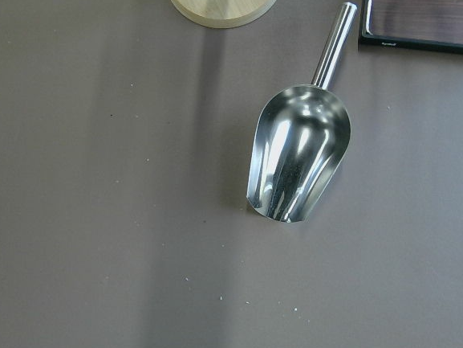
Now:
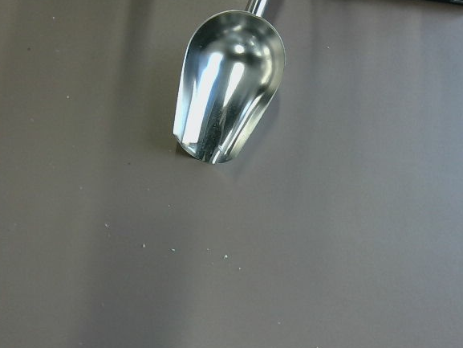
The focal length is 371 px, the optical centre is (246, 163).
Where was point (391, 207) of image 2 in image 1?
[452, 263]
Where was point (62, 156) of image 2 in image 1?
[145, 215]
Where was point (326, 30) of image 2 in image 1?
[386, 89]
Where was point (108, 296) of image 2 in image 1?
[191, 345]
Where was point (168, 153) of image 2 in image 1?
[240, 212]
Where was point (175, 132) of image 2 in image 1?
[248, 195]
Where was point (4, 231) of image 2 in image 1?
[97, 283]
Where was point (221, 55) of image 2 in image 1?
[289, 122]
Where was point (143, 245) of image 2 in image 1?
[220, 298]
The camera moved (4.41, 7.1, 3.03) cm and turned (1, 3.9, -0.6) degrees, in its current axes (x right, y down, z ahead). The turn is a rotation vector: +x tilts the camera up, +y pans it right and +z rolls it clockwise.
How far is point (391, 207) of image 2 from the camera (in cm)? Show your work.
Match in image 1: (452, 263)
Lens distortion: small
With the camera's turn undone = (452, 263) rotated by (-1, -3.9, 0.6) degrees = (420, 268)
Shift in y = 268 − 207 = 61 px
Pixels from centre = 268 − 163 = 105 px
Depth = (focal length × move down − pixels from centre × move ahead) ÷ shift = (371 × 7.1 − 105 × 3.03) ÷ 61 = (2634.1 − 318.15) ÷ 61 = 2315.95 ÷ 61 = 38.0 cm
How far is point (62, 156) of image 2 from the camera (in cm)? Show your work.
Match in image 1: (145, 215)
Lens distortion: small
With the camera's turn undone = (145, 215) rotated by (-1, -3.9, 0.6) degrees = (116, 222)
Shift in y = 222 − 156 = 66 px
Pixels from centre = 222 − 163 = 59 px
Depth = (focal length × move down − pixels from centre × move ahead) ÷ shift = (371 × 7.1 − 59 × 3.03) ÷ 66 = (2634.1 − 178.77) ÷ 66 = 2455.33 ÷ 66 = 37.2 cm
